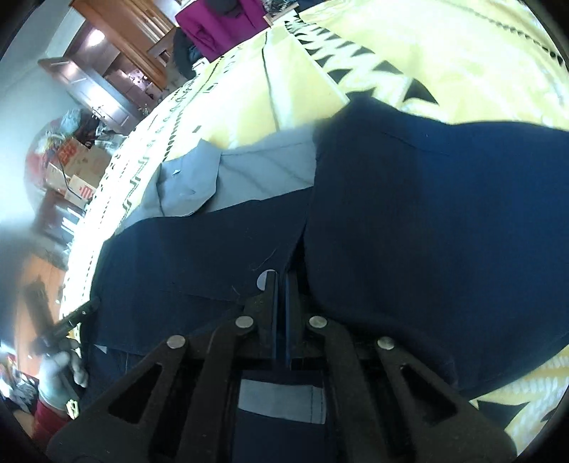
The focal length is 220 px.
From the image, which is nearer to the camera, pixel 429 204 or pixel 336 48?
pixel 429 204

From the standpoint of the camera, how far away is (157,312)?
0.20 meters

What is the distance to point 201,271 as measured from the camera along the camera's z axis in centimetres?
19.8

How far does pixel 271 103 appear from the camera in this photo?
0.30 m

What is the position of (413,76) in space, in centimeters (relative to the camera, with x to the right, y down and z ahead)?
(15.3, -17.4, 17.4)

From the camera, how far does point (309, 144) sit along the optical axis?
0.21 m

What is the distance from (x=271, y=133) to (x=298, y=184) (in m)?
0.10

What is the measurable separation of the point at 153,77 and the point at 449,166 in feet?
7.22

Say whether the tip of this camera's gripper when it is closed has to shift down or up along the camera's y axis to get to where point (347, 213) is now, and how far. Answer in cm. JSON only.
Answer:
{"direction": "up", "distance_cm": 4.4}

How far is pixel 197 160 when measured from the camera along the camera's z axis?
0.994ft

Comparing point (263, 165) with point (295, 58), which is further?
point (295, 58)

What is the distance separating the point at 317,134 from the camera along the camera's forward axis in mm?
202

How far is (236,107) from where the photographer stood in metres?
0.35

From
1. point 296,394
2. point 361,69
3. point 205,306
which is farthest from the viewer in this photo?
point 361,69

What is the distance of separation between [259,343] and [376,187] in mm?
120

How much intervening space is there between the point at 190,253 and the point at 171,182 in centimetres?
16.4

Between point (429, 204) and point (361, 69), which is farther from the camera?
point (361, 69)

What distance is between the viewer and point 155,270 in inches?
9.15

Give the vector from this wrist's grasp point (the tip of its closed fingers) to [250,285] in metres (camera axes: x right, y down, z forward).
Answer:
(-0.026, 0.011, 0.039)

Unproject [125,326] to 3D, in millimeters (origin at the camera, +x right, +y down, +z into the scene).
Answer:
(-210, 134, 215)

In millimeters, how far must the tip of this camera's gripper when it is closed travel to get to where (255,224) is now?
82

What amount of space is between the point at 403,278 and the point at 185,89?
3.439 ft

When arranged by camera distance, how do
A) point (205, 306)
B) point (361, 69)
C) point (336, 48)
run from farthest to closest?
1. point (336, 48)
2. point (361, 69)
3. point (205, 306)

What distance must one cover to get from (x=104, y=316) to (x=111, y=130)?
87.84 inches

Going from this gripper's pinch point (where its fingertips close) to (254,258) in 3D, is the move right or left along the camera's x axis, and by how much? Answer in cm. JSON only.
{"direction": "left", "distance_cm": 2.4}

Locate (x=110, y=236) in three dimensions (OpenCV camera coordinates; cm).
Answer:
(-40.9, 2.4, 40.2)

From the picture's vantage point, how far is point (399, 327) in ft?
0.27
